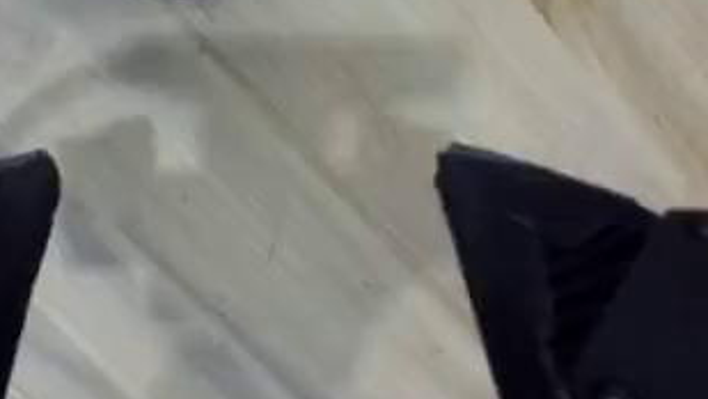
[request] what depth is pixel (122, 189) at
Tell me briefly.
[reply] From the viewpoint of this photo, pixel (122, 189) is 39.8cm away.
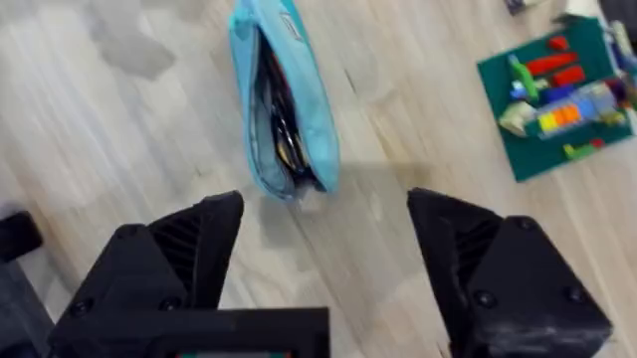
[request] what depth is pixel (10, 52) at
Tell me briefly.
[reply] From the viewpoint of this photo, pixel (10, 52) is 41.1cm away.
